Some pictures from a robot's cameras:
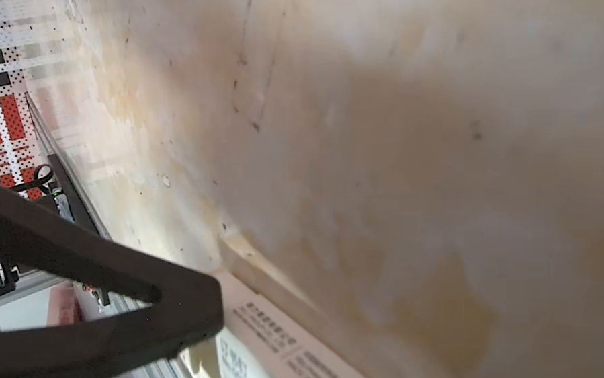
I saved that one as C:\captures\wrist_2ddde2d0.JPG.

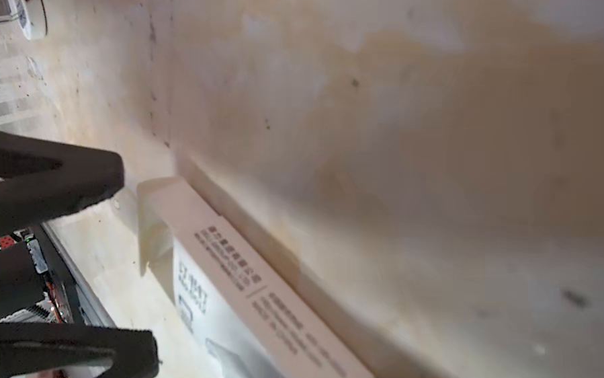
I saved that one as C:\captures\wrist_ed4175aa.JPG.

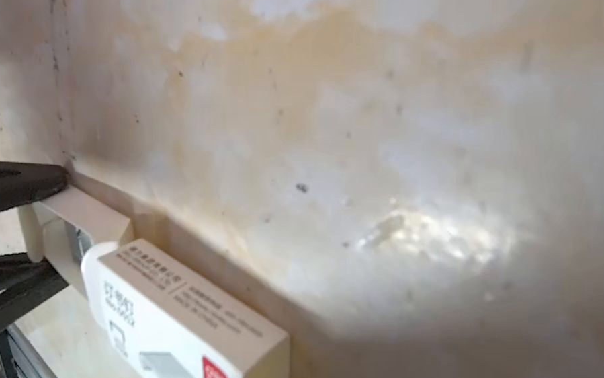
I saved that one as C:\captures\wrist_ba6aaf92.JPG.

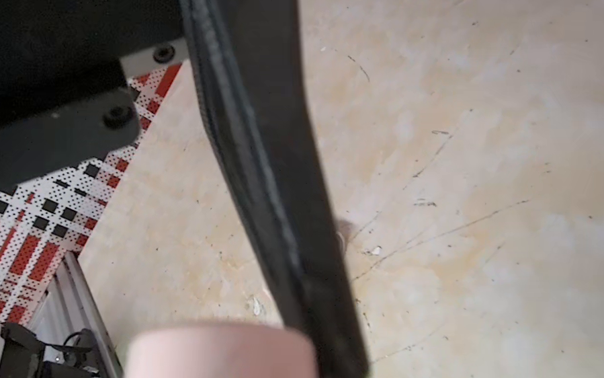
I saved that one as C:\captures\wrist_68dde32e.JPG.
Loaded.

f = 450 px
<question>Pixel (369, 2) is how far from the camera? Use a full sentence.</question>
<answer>The range from the camera to pixel (369, 2) is 447 mm.</answer>
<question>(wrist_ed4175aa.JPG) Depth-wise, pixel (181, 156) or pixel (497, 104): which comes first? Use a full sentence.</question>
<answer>Of pixel (181, 156) and pixel (497, 104), the camera is closer to pixel (497, 104).</answer>
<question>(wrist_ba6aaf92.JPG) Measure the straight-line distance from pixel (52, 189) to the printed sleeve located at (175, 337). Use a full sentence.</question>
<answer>Measured point to point, pixel (52, 189) and the printed sleeve located at (175, 337) are 83 mm apart.</answer>
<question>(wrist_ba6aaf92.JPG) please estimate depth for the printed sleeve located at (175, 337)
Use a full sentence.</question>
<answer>Looking through the camera, the printed sleeve located at (175, 337) is about 99 mm away.</answer>
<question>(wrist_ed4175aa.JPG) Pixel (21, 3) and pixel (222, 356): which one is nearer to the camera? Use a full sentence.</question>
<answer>Looking at pixel (21, 3) and pixel (222, 356), what sits nearer the lens is pixel (222, 356).</answer>
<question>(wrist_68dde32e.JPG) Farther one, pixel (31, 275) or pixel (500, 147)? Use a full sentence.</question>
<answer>Measured from the camera, the farther of pixel (31, 275) and pixel (500, 147) is pixel (31, 275).</answer>
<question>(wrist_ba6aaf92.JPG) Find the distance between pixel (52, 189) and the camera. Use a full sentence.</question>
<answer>Pixel (52, 189) sits 148 mm from the camera.</answer>
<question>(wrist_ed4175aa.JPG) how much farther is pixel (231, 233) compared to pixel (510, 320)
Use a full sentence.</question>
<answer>Measured from the camera, pixel (231, 233) sits behind pixel (510, 320) by 49 mm.</answer>
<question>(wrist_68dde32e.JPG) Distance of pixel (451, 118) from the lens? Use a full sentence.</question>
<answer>From the lens, pixel (451, 118) is about 335 mm away.</answer>
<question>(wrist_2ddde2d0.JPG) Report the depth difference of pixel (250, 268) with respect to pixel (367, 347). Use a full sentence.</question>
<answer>Relative to pixel (367, 347), pixel (250, 268) is further back by 36 mm.</answer>
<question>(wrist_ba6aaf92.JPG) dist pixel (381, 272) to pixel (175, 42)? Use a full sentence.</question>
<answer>The distance of pixel (381, 272) from pixel (175, 42) is about 62 mm.</answer>
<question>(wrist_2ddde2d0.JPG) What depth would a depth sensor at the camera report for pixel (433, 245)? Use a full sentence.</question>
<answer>The camera is separated from pixel (433, 245) by 72 mm.</answer>
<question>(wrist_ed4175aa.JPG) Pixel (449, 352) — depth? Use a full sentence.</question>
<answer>The estimated depth of pixel (449, 352) from the camera is 76 mm.</answer>
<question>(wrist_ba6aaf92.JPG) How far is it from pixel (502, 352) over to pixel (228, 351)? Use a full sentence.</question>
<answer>The estimated distance from pixel (228, 351) to pixel (502, 352) is 49 mm.</answer>
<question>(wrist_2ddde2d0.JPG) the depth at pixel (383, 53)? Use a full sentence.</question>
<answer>Measured from the camera, pixel (383, 53) is 69 mm away.</answer>
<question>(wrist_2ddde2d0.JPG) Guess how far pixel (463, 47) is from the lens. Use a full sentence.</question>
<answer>Pixel (463, 47) has a depth from the camera of 59 mm.</answer>
